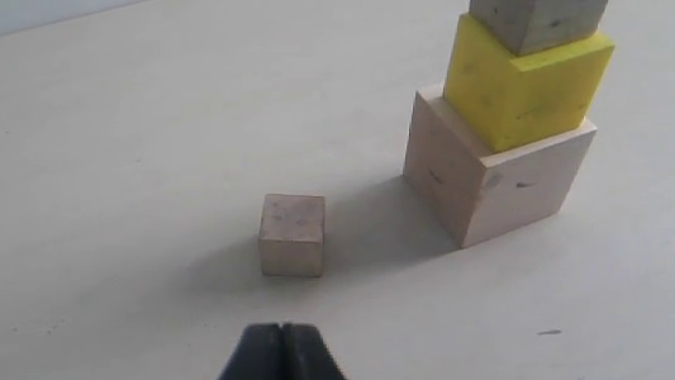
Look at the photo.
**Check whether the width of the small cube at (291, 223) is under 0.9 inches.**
No

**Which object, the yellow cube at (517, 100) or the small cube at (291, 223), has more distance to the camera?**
small cube

